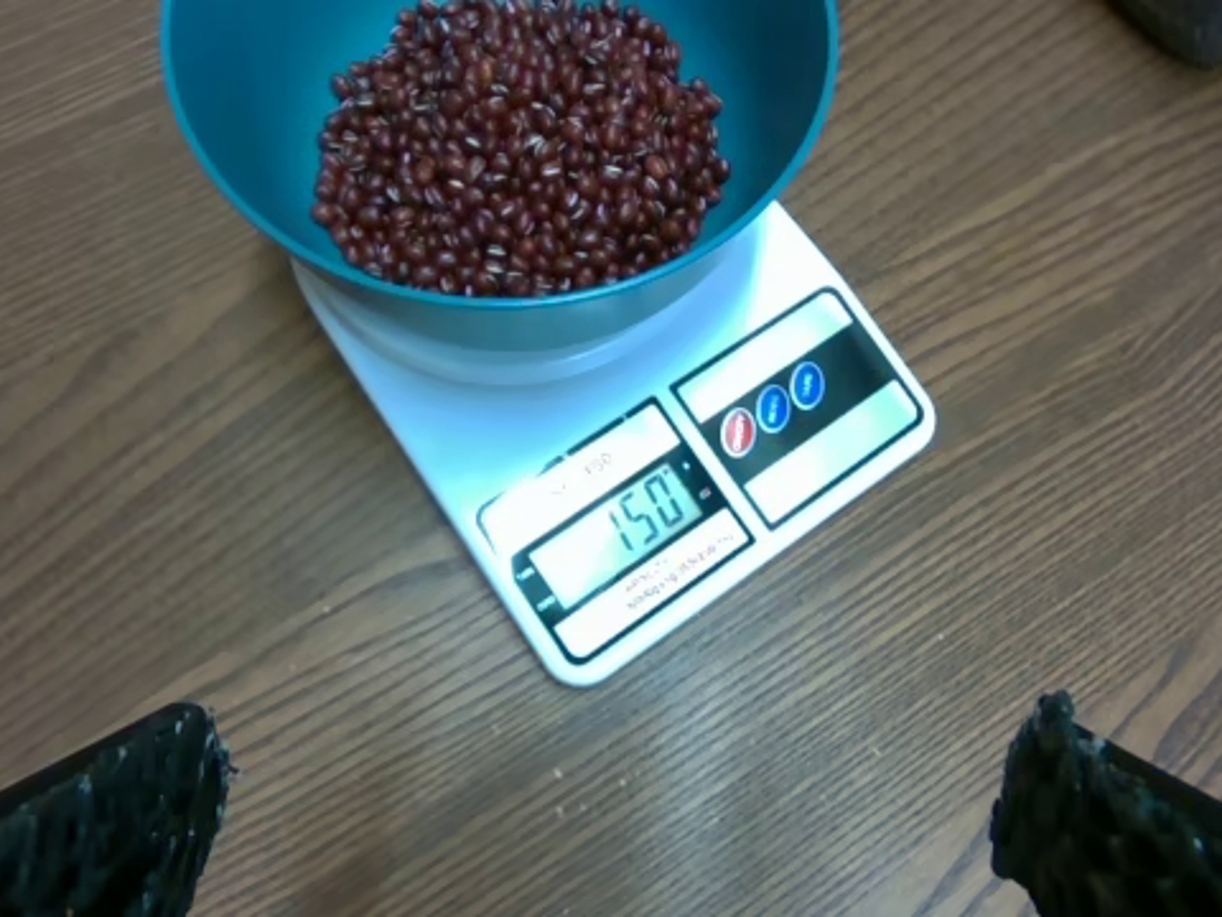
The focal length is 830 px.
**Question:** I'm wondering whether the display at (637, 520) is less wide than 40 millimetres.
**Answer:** yep

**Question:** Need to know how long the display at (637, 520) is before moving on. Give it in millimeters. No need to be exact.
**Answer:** about 51 millimetres

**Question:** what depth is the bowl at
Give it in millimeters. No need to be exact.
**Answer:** about 226 millimetres

